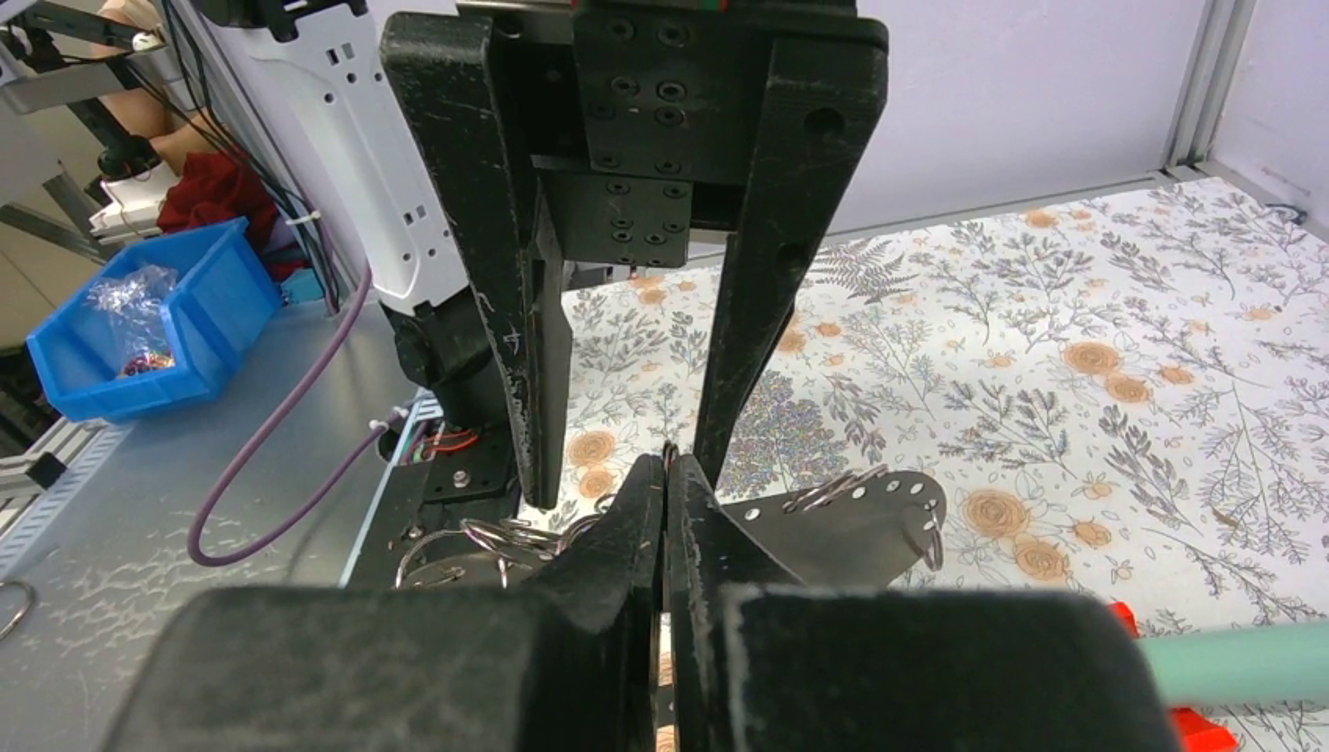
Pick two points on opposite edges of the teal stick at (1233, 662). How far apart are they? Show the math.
Real size ≈ 3.2 cm
Edge pixels: (1233, 630), (1235, 702)
Size in the image = √((1235 − 1233)² + (702 − 630)²) = 72 px
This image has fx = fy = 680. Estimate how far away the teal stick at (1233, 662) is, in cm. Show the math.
Distance from the camera = focal length × real size / size in the image = 680 × 3.2 / 72 = 30.2 cm
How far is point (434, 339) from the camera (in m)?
0.507
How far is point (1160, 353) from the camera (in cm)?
52.1
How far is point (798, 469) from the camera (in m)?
0.504
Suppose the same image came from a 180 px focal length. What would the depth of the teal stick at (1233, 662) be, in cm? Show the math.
Distance from the camera = focal length × real size / size in the image = 180 × 3.2 / 72 = 8.0 cm
